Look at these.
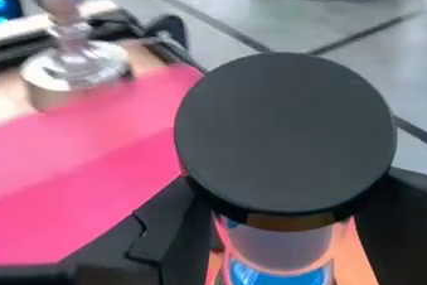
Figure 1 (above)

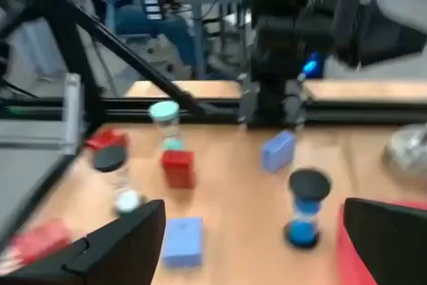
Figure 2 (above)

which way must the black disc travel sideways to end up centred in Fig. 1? Left
